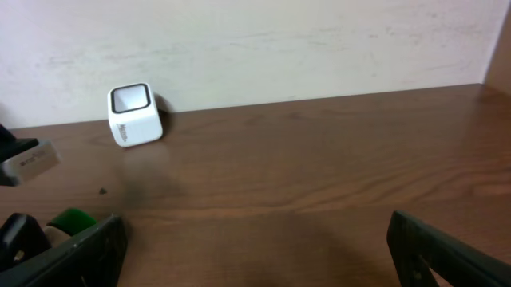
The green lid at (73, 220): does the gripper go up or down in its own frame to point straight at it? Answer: down
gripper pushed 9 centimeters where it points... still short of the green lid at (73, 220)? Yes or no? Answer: Yes.
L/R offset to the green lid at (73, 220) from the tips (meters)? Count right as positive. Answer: -0.177
